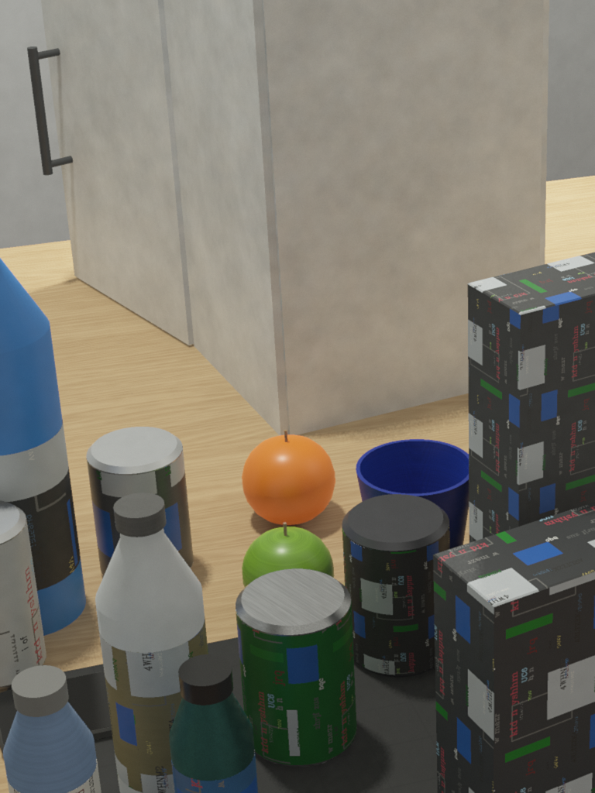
Question: Going by depth from the camera, is the can at [297, 666] the nearer one relative to pixel [73, 550]?
Answer: Yes

Question: What's the depth of the bottle at [48, 738] in this frame in cm?
Answer: ~87.7 cm

Question: what is distance of pixel [498, 46] to the camera
In cm, please.
Answer: ~138.8 cm

Question: Which is nearer to us in this shot, pixel [466, 317] or pixel [392, 780]?
Answer: Pixel [392, 780]

Question: What's the distance to pixel [355, 358] from the camera position in cm?
Answer: ~145.4 cm

